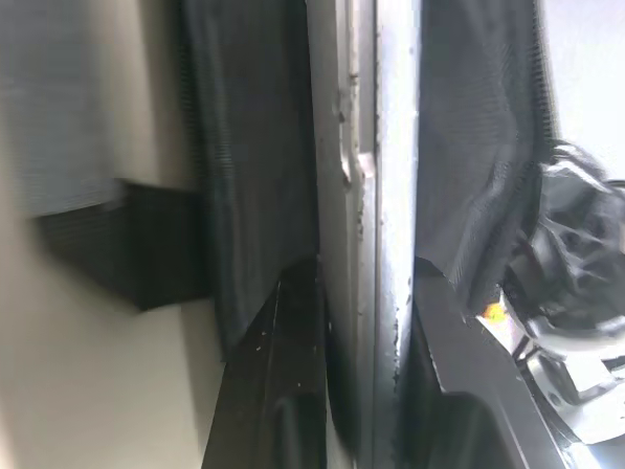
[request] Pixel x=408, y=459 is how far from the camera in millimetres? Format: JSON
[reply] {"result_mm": 70}
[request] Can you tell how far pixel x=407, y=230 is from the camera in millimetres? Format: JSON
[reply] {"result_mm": 61}
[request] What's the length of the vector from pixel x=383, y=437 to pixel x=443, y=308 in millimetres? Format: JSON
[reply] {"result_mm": 23}
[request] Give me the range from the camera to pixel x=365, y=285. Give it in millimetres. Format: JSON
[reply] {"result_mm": 60}
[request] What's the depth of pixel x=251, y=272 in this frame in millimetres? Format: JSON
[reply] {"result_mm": 103}
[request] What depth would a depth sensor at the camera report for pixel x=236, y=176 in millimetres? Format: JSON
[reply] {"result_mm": 96}
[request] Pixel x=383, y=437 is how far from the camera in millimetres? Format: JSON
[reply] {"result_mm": 67}
